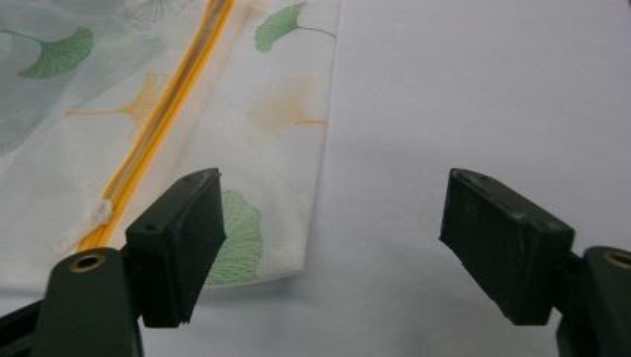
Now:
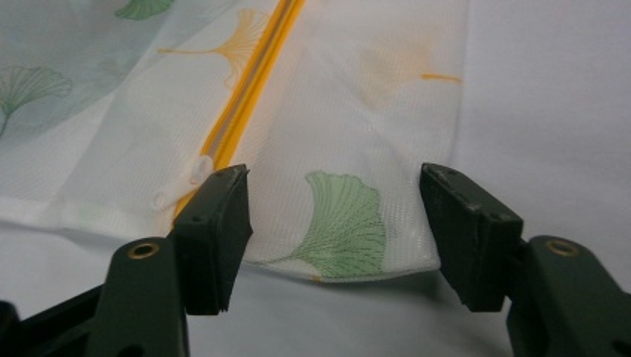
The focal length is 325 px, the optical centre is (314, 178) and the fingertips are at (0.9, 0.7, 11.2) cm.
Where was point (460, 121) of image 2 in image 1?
[324, 154]
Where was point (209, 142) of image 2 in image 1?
[110, 187]
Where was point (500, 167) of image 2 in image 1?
[358, 190]
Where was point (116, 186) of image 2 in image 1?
[16, 241]
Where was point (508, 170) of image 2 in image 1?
[363, 192]
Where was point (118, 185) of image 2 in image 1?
[18, 239]
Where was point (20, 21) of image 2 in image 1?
out of view
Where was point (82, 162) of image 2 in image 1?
out of view
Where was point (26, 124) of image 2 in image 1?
out of view
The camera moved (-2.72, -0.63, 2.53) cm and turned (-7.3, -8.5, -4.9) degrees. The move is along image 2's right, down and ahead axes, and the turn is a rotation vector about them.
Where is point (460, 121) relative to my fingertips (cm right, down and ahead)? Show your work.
Match in image 1: (324, 154)
Lens distortion: small
Corrected for the turn = (324, 154) rotated by (7.3, 8.5, 4.9) degrees = (377, 114)
Disparity in x = 377 - 460 = -83 px
Pixels from centre = 377 - 314 = 63 px
Depth = (focal length * move right - pixels from centre * move ahead) / disparity = (325 * (-2.72) - 63 * 2.53) / (-83) = (-884 - 159.39) / (-83) = -1043.39 / (-83) = 12.6 cm
Right of the camera = (x - centre x) * depth / focal length = (460 - 314) * 12.6 / 325 = 5.7 cm
Down from the camera = (y - centre y) * depth / focal length = (121 - 178) * 12.6 / 325 = -2.2 cm
From the fingertips = (right, down, depth) - fingertips = (5.7, -2.2, 12.6) - (0.9, 0.7, 11.2) = (4.8, -2.9, 1.4) cm
Between the fingers? no
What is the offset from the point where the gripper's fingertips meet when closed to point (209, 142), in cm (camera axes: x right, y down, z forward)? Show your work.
Match in image 1: (110, 187)
Lens distortion: small
Corrected for the turn = (110, 187) rotated by (7.3, 8.5, 4.9) degrees = (172, 132)
Disparity in x = 172 - 209 = -37 px
Pixels from centre = 172 - 314 = -142 px
Depth = (focal length * move right - pixels from centre * move ahead) / disparity = (325 * (-2.72) - (-142) * 2.53) / (-37) = (-884 - (-359.26)) / (-37) = -524.74 / (-37) = 14.2 cm
Right of the camera = (x - centre x) * depth / focal length = (209 - 314) * 14.2 / 325 = -4.6 cm
Down from the camera = (y - centre y) * depth / focal length = (142 - 178) * 14.2 / 325 = -1.6 cm
From the fingertips = (right, down, depth) - fingertips = (-4.6, -1.6, 14.2) - (0.9, 0.7, 11.2) = (-5.5, -2.3, 3.0) cm
Between the fingers? no
